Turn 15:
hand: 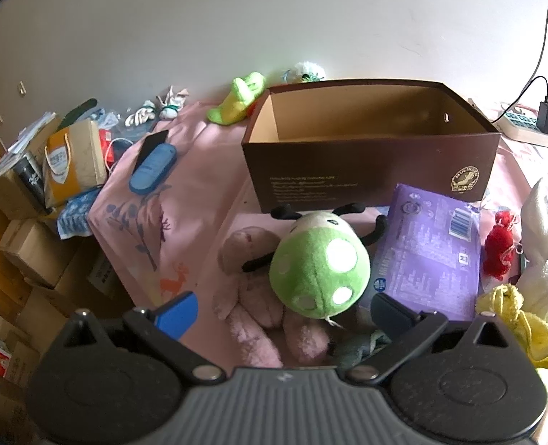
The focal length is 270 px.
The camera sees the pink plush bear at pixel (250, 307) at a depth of 23cm.
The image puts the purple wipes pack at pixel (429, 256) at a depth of 19cm.
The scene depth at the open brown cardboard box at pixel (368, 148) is 25cm.
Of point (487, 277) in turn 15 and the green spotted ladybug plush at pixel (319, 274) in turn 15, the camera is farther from point (487, 277) in turn 15.
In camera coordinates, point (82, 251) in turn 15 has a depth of 91cm.
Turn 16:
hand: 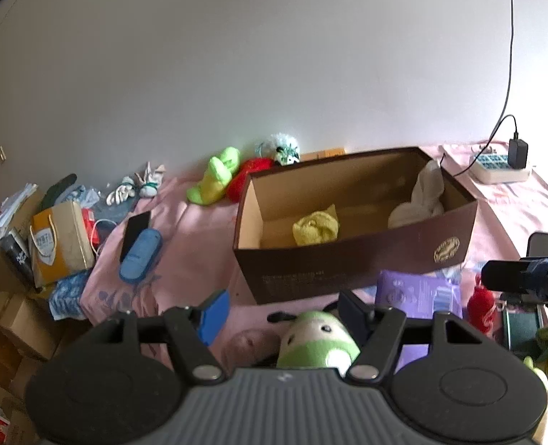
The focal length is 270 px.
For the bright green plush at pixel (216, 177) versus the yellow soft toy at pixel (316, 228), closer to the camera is the yellow soft toy.
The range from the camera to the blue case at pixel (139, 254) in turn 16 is 50cm.
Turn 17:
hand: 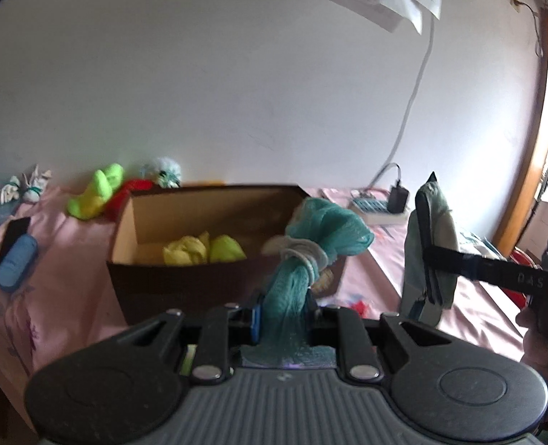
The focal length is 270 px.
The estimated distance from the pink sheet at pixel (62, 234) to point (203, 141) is 42cm.
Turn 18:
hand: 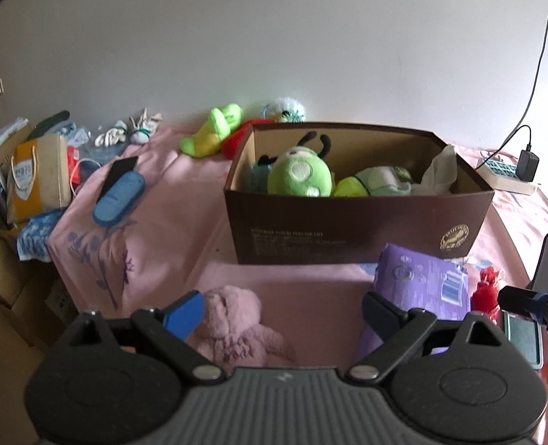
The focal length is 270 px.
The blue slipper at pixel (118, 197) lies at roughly 44cm from the camera.
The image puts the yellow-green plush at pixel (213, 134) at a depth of 55cm.
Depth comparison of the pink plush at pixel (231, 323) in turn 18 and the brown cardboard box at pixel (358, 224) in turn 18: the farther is the brown cardboard box.
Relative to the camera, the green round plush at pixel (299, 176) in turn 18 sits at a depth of 28cm.
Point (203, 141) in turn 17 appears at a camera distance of 67cm.
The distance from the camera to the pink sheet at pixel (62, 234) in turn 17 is 44cm.
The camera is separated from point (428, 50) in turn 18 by 47cm.
